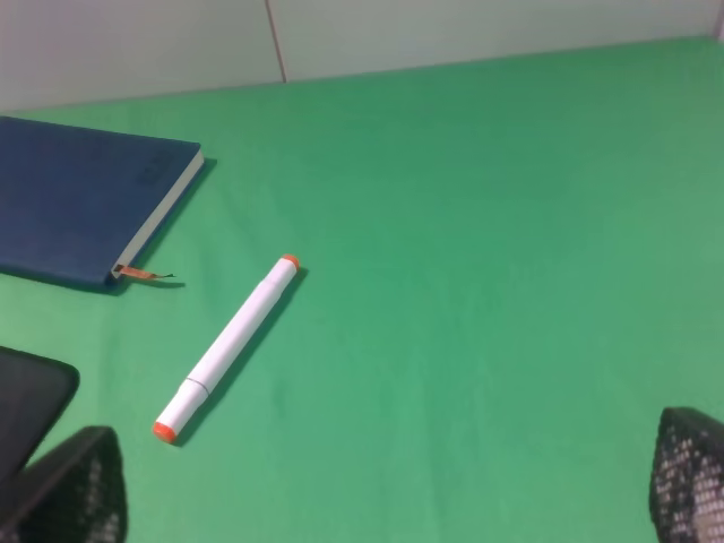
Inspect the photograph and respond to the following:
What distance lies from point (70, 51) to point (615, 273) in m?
0.510

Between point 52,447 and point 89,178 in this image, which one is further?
point 89,178

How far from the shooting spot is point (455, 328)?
0.445 m

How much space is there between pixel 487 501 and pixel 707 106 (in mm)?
405

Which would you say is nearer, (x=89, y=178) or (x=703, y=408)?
(x=703, y=408)

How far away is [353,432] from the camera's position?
0.401 metres

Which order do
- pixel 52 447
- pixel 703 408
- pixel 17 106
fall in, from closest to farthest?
pixel 703 408 → pixel 52 447 → pixel 17 106

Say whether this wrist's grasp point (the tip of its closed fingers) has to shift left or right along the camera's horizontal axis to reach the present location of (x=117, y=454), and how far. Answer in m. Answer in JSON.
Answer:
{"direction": "left", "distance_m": 0.046}

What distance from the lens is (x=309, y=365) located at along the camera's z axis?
43.6cm

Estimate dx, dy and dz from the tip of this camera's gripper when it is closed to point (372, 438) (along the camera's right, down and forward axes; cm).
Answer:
(0.3, 6.4, 27.7)

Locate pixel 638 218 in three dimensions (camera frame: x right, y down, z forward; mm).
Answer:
(202, -41, 496)

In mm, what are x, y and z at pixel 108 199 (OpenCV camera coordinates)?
(-199, -61, 545)

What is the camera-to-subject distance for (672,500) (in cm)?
11.3

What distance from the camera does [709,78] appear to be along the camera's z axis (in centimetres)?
60.3

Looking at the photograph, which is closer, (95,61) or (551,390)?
(551,390)

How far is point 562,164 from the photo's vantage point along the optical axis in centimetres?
54.6

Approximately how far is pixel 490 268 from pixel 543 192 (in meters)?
0.091

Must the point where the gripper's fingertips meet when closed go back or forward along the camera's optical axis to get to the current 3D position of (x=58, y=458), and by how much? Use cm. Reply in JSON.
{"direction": "back", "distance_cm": 1.7}

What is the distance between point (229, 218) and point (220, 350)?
0.140m

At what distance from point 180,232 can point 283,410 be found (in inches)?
7.52

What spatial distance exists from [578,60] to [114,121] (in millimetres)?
441

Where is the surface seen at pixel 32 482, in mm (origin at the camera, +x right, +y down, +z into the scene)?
(-45, 29, 96)

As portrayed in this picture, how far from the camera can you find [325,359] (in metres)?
0.439

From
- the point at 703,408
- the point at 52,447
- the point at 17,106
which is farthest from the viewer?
the point at 17,106

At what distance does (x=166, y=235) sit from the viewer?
535mm

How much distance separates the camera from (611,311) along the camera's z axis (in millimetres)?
442

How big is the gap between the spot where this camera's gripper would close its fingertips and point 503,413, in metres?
0.295
